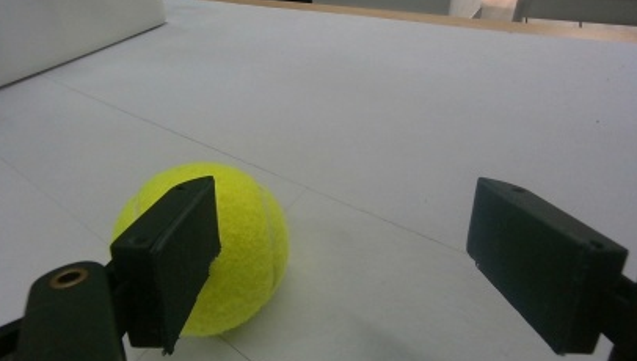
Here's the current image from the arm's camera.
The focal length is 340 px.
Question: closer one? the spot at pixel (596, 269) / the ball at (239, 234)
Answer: The spot at pixel (596, 269)

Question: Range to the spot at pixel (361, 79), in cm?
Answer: About 30.7 cm

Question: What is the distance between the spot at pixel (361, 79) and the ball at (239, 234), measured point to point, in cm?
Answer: About 22.8 cm

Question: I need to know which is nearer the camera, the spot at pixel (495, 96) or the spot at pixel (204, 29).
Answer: The spot at pixel (495, 96)

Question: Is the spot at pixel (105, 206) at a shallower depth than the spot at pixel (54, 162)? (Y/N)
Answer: Y

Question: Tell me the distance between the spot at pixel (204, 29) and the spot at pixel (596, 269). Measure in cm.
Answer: About 49.7 cm

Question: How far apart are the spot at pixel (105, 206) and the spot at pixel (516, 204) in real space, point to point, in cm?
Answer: About 22.1 cm

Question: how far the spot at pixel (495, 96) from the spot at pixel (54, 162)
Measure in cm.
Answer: About 34.0 cm

